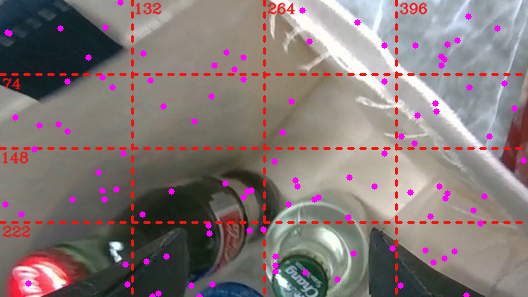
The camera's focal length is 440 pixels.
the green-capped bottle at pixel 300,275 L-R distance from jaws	9 mm to the right
